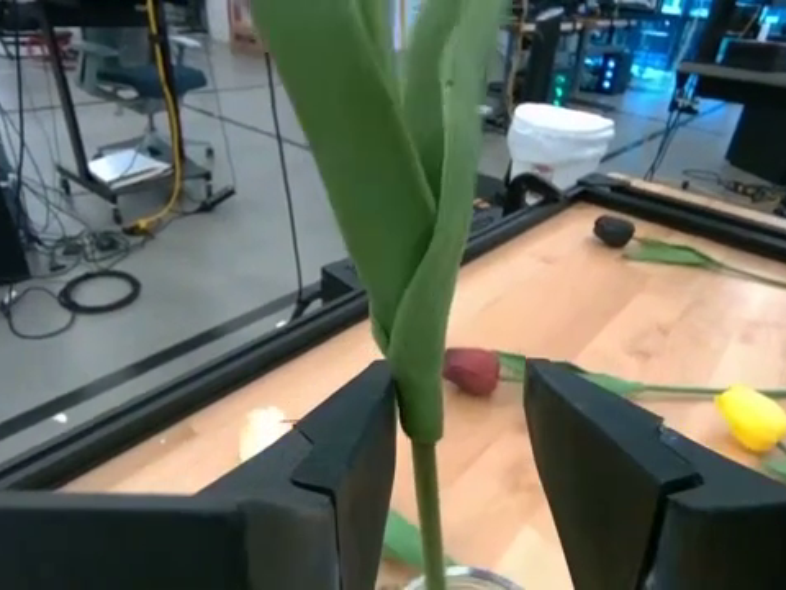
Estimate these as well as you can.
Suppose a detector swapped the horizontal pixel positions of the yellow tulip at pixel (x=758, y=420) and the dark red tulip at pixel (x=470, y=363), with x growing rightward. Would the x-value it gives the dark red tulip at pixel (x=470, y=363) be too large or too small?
too large
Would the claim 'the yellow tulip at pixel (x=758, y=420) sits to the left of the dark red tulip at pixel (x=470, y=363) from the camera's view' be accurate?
no
